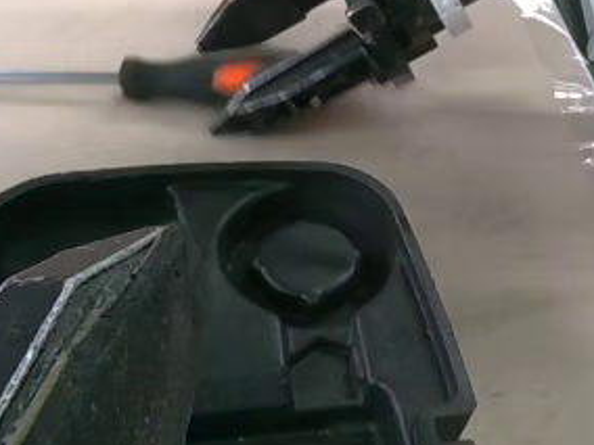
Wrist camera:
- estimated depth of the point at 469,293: 0.271 meters
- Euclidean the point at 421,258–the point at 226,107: 0.106 meters
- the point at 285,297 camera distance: 0.255 meters
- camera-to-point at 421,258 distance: 0.257 meters
